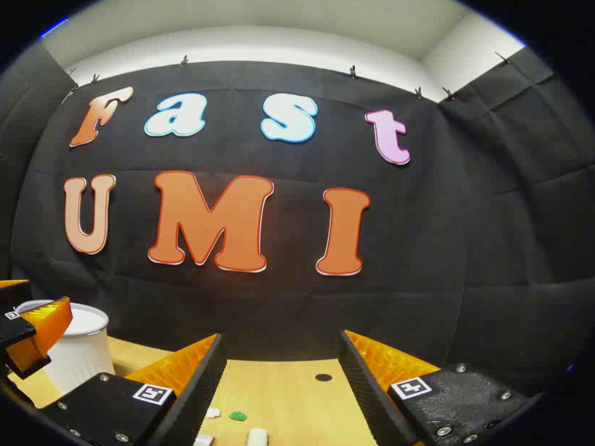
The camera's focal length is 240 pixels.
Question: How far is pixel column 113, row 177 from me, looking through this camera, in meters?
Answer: Somewhere near 0.581 m.

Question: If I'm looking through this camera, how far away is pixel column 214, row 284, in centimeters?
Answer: Maybe 61.9 cm.

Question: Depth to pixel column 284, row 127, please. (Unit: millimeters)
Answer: Roughly 713 mm from the viewpoint.

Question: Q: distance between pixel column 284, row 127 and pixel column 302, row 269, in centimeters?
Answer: ~50.7 cm

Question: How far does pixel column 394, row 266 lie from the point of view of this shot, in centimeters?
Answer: Depth: 72.2 cm.

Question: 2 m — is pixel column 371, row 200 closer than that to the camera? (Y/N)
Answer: Y

